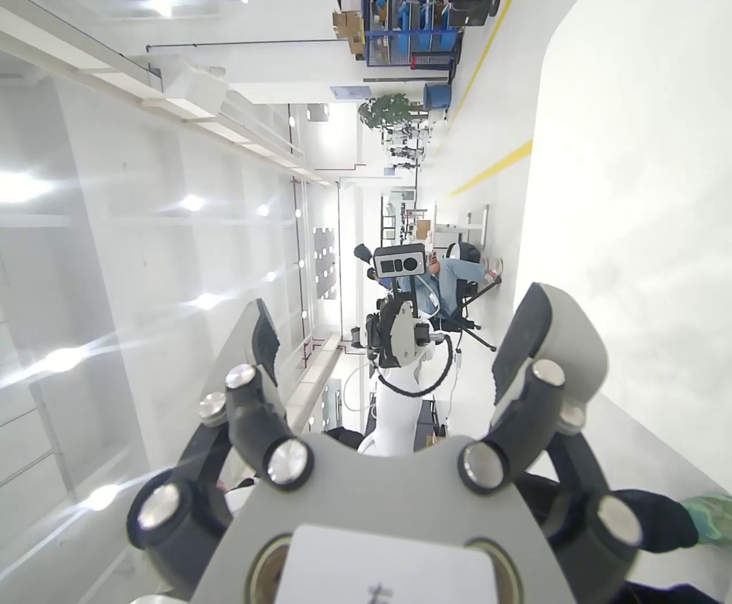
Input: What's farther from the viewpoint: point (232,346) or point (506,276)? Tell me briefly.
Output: That's point (506,276).
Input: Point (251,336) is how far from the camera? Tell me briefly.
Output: About 0.10 m.
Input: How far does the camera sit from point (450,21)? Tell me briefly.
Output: Roughly 3.00 m.
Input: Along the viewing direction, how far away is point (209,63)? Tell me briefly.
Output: The depth is 4.38 m.
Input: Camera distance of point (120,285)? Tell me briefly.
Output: I'd estimate 3.48 m.
